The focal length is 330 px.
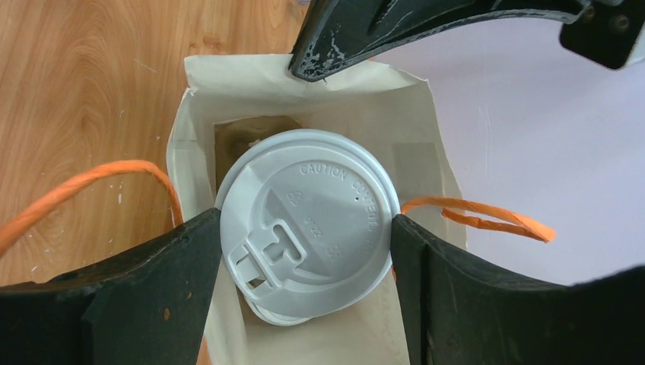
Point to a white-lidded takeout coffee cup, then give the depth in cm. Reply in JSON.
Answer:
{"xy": [316, 205], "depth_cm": 14.1}

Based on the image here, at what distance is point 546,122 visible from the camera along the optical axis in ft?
1.81

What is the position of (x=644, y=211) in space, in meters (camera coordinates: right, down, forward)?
(0.469, 0.045, 0.466)

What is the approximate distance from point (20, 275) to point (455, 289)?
0.996 ft

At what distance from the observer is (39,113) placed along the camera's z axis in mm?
251

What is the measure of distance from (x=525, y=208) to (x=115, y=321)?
0.61 m

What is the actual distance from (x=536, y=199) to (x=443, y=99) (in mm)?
255

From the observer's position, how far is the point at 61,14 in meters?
0.27

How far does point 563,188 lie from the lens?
1.710ft

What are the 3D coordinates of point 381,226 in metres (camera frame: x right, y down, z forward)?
(0.027, 0.020, 0.142)

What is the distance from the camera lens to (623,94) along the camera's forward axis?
19.86 inches

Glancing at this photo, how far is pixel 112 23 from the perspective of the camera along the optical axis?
0.973ft

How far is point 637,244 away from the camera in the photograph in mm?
463

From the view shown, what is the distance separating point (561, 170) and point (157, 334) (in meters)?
0.62

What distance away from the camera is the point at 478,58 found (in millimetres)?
637

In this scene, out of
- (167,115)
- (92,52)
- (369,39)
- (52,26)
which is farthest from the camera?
(167,115)

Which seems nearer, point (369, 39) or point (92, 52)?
point (369, 39)

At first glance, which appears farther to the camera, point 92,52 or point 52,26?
point 92,52
